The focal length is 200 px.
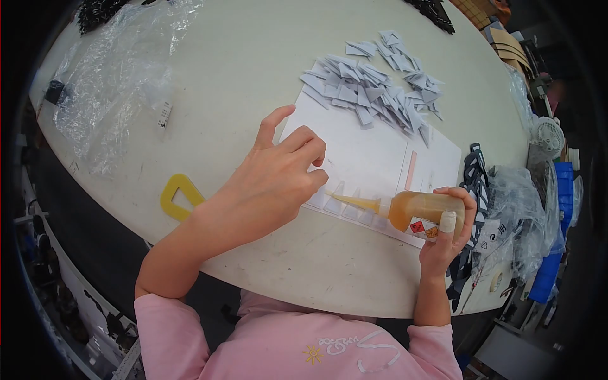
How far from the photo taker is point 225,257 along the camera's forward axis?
24.4cm

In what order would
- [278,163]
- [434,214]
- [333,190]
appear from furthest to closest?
[333,190] → [434,214] → [278,163]

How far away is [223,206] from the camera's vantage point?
0.160 m

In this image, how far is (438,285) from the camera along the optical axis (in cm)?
23.9

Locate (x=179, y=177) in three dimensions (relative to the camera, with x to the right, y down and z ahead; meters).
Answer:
(-0.182, -0.019, 0.225)

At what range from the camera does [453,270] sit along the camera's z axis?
348mm

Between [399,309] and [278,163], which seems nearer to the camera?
[278,163]

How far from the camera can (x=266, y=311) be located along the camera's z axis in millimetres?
312

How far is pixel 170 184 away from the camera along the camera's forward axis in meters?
0.222

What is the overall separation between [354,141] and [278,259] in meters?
0.207

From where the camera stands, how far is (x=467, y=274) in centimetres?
37.0

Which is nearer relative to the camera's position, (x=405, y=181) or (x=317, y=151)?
(x=317, y=151)

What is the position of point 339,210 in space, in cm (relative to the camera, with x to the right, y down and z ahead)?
(4.2, 2.9, 27.9)

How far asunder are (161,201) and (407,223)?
13.17 inches

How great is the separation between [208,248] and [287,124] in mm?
193

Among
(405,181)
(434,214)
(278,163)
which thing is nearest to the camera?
(278,163)

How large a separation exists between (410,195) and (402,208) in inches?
0.83

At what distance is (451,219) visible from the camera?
0.574 ft

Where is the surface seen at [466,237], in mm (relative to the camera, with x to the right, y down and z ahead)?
(211, 63, 194)

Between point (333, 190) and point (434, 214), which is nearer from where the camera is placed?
point (434, 214)

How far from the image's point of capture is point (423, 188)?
319 mm

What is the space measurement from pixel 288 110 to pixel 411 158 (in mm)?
236

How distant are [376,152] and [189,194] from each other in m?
0.288
